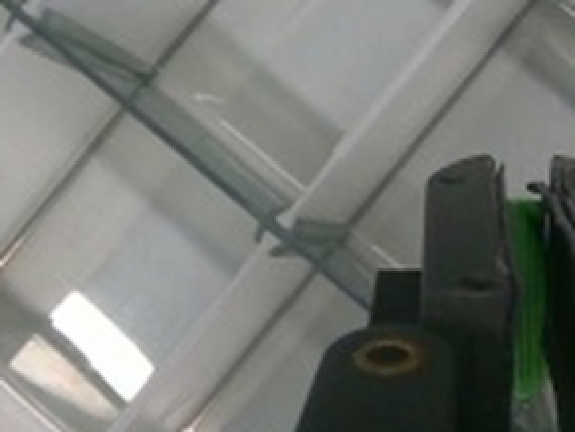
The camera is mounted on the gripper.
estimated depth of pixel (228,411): 15.9 cm
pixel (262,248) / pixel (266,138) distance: 4.7 cm
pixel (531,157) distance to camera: 14.8 cm
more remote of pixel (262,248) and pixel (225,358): pixel (225,358)
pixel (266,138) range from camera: 16.0 cm
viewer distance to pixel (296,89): 15.9 cm
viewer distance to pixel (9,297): 17.1 cm
